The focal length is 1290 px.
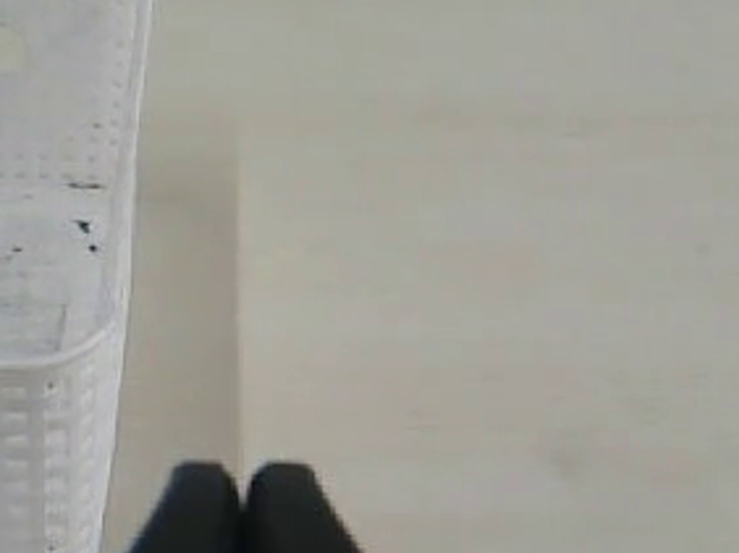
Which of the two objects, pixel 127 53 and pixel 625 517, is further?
pixel 127 53

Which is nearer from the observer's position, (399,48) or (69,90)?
(69,90)

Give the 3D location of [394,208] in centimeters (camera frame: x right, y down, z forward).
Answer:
(0.9, -2.6, 49.5)

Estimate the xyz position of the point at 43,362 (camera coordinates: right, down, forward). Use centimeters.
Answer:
(-6.9, 1.8, 26.8)

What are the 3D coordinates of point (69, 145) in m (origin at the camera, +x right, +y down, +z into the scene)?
(-0.112, -0.049, 0.474)

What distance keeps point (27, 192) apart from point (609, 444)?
22.9 cm

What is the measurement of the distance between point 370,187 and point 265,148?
1.93 inches

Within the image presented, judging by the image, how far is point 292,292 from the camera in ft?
1.458

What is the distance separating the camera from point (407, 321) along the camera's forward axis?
0.439 m

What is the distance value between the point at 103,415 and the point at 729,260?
10.41 inches

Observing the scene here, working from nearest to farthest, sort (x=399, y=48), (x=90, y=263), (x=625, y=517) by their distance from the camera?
(x=625, y=517)
(x=90, y=263)
(x=399, y=48)

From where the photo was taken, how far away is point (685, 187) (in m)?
0.524

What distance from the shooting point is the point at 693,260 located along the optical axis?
0.482m

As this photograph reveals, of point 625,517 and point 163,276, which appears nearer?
point 625,517

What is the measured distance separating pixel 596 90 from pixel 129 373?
0.905 ft

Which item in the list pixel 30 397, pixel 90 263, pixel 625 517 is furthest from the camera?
pixel 90 263

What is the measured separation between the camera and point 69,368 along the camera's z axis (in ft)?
0.890

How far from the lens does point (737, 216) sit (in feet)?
1.670

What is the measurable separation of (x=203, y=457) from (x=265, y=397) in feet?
0.108

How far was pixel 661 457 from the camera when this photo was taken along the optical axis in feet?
1.307

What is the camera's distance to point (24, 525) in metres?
0.299

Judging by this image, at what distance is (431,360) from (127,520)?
0.118 metres

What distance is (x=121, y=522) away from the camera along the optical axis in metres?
0.352
